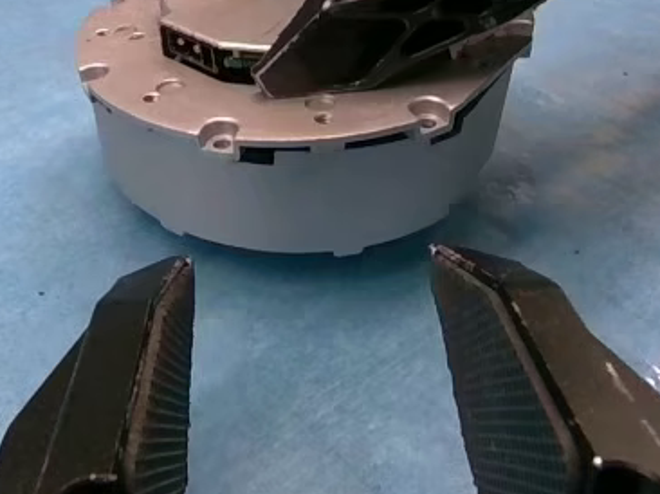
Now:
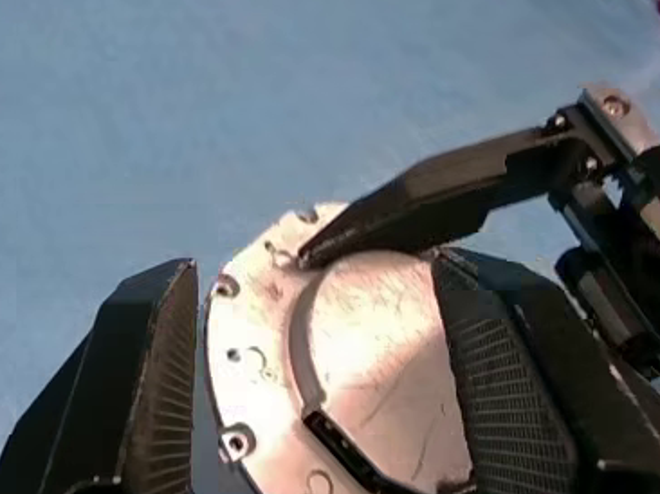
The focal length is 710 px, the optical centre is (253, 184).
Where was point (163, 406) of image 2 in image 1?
on the gripper
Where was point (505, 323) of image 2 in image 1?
on the gripper
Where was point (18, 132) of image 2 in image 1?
out of view
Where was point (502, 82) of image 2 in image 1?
out of view
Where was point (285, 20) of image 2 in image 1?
out of view
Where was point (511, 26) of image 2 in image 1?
out of view
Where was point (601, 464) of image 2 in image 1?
on the gripper
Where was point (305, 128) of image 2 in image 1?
out of view
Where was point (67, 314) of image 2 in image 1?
out of view
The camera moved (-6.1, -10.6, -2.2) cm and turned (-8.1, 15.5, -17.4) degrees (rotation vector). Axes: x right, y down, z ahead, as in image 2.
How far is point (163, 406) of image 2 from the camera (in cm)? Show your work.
In image 1: it moves with the camera, so can't triangulate
Estimated depth ≈ 8.0 cm
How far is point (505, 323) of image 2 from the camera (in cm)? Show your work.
In image 1: it moves with the camera, so can't triangulate
Estimated depth ≈ 7.9 cm
